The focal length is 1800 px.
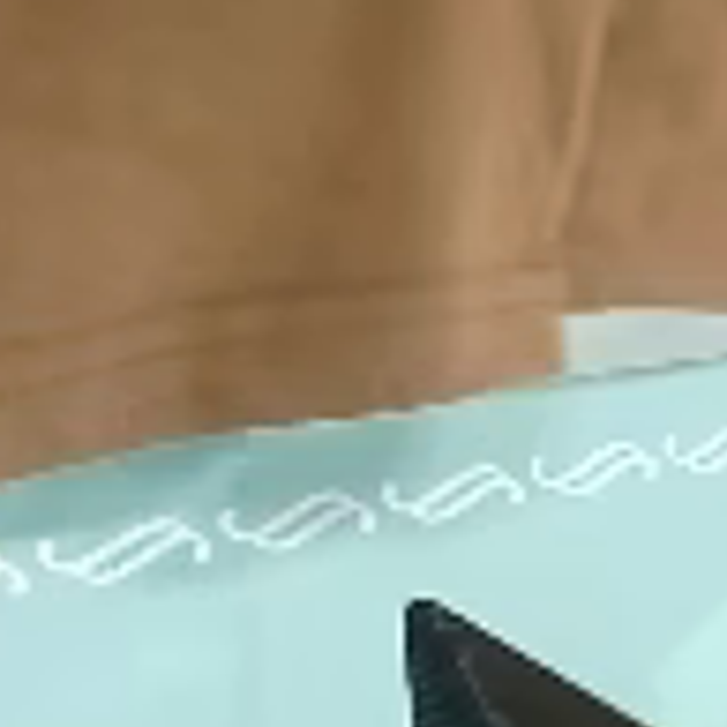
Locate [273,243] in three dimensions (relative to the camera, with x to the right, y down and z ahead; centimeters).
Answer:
(-1.6, -2.1, 31.3)

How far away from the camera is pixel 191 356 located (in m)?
0.305

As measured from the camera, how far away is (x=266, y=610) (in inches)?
12.40

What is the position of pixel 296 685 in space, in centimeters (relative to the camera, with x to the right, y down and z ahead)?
(-1.2, 5.7, 31.9)

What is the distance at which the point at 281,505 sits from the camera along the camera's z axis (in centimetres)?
31.7

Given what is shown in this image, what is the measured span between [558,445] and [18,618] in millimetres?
116

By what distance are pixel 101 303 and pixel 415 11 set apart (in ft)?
0.272

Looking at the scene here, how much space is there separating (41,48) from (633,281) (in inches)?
5.25

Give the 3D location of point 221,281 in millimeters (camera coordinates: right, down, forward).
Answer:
(-24, -14, 308)

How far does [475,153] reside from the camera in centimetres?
33.9

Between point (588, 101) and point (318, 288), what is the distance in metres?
0.072

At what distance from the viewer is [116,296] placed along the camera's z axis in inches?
11.67

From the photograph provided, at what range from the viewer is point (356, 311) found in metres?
0.324

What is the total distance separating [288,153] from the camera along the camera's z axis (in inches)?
12.39

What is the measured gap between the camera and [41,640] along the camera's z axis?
290 millimetres

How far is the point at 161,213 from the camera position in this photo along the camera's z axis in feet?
0.987

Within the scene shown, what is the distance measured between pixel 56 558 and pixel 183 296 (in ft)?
0.161

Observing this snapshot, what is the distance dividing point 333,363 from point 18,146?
71 millimetres
